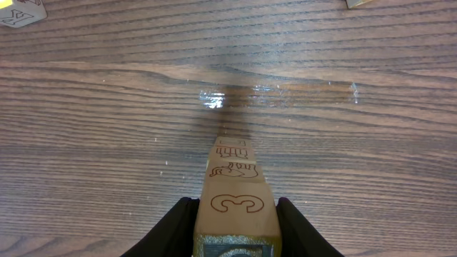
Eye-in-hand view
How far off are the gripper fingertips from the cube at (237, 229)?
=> I estimate 2.1cm.
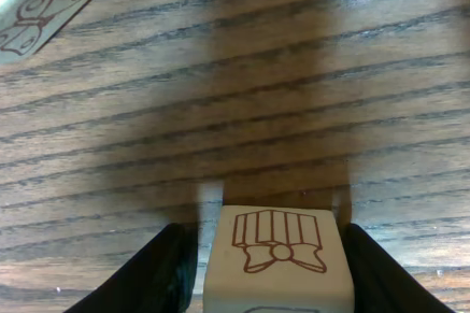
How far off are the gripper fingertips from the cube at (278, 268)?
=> I estimate 2.3cm.
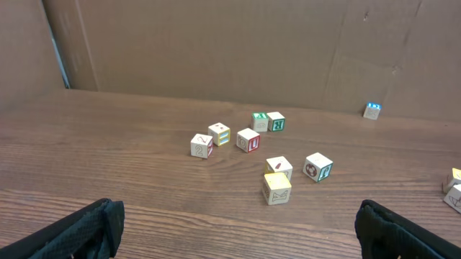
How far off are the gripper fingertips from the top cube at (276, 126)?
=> I estimate 41.1cm.
